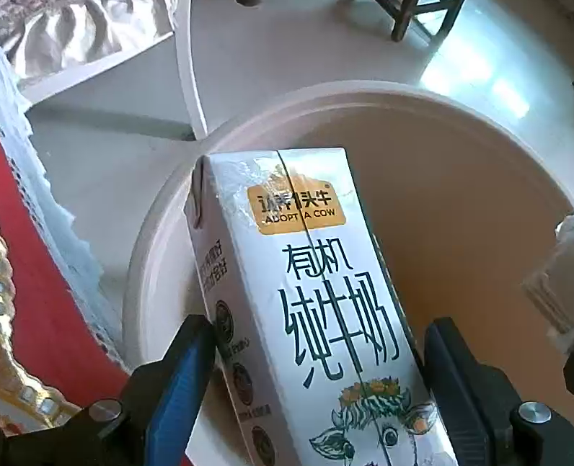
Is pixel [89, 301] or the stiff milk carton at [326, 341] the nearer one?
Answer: That's the stiff milk carton at [326, 341].
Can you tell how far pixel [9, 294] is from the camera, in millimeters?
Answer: Maybe 143 millimeters.
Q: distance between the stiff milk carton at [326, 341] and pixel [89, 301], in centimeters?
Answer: They're about 13.2 centimeters apart.
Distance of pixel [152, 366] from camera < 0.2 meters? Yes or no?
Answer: yes
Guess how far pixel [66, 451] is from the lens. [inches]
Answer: It's roughly 2.6 inches from the lens.
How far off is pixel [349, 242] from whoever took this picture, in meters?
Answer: Estimated at 0.119 meters.
